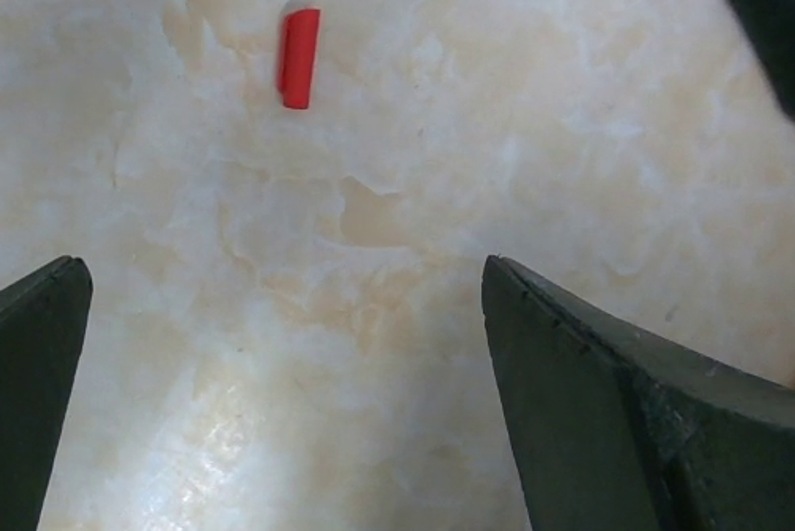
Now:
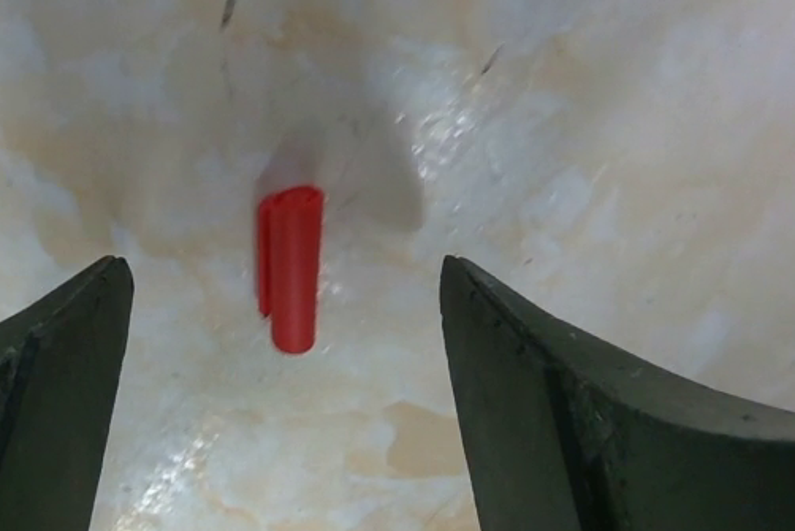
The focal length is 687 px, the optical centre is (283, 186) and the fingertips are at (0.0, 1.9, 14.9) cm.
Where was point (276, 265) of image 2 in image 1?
[293, 50]
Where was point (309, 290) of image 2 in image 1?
[309, 69]
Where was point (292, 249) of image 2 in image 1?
[301, 43]
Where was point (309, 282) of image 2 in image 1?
[310, 64]
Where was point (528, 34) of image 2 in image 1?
out of view
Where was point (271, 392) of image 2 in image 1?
[275, 156]
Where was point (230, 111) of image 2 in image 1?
out of view
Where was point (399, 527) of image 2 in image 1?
[346, 291]
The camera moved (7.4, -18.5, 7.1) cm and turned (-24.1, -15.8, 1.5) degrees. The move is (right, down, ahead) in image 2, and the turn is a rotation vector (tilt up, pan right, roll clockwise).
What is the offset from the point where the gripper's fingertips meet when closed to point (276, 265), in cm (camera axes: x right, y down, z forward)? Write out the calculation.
Same point in image 1: (293, 50)
Lens distortion: small
With the camera's turn undone = (293, 50) rotated by (24.1, 15.8, -1.5) degrees = (505, -322)
Parallax in y = -322 - 265 = -587 px
Pixels from centre = -322 - 186 = -508 px
Depth = (focal length × move down - pixels from centre × move ahead) / parallax = (687 × (-18.5) - (-508) × 7.1) / (-587) = (-12709.5 - (-3606.8)) / (-587) = -9102.7 / (-587) = 15.5 cm
Right of the camera = (x - centre x) × depth / focal length = (276 - 283) × 15.5 / 687 = -0.2 cm
Down from the camera = (y - centre y) × depth / focal length = (265 - 186) × 15.5 / 687 = 1.8 cm
Offset = (right, down, depth) - fingertips = (-0.2, 1.8, 15.5) - (0.0, 1.9, 14.9) = (-0.2, -0.1, 0.6) cm
Between the fingers? yes
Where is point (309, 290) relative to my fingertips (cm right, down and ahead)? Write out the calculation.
Same point in image 1: (309, 69)
Lens distortion: small
With the camera's turn undone = (309, 69) rotated by (24.1, 15.8, -1.5) degrees = (525, -297)
Parallax in y = -297 - 290 = -587 px
Pixels from centre = -297 - 186 = -483 px
Depth = (focal length × move down - pixels from centre × move ahead) / parallax = (687 × (-18.5) - (-483) × 7.1) / (-587) = (-12709.5 - (-3429.3)) / (-587) = -9280.2 / (-587) = 15.8 cm
Right of the camera = (x - centre x) × depth / focal length = (309 - 283) × 15.8 / 687 = 0.6 cm
Down from the camera = (y - centre y) × depth / focal length = (290 - 186) × 15.8 / 687 = 2.4 cm
Offset = (right, down, depth) - fingertips = (0.6, 2.4, 15.8) - (0.0, 1.9, 14.9) = (0.6, 0.5, 0.9) cm
Between the fingers? yes
